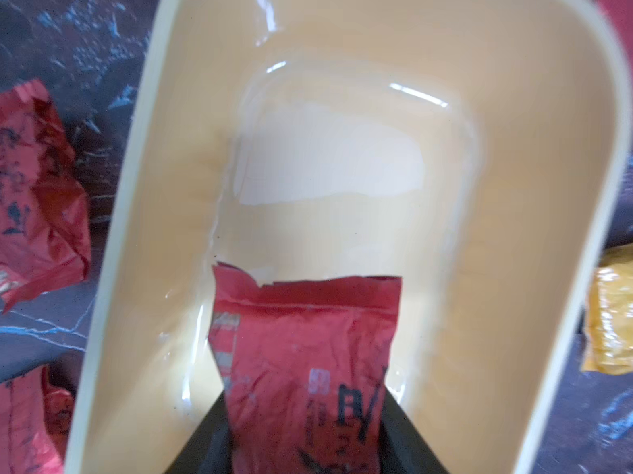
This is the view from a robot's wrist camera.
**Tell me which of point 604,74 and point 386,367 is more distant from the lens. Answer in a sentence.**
It would be point 604,74.

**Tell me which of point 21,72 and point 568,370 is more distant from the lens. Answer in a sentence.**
It would be point 568,370.

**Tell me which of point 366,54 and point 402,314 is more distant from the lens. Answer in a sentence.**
It would be point 402,314.

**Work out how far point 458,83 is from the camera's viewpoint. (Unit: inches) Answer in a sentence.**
It's roughly 5.5 inches from the lens.

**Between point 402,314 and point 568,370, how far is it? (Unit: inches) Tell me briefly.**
roughly 4.5 inches

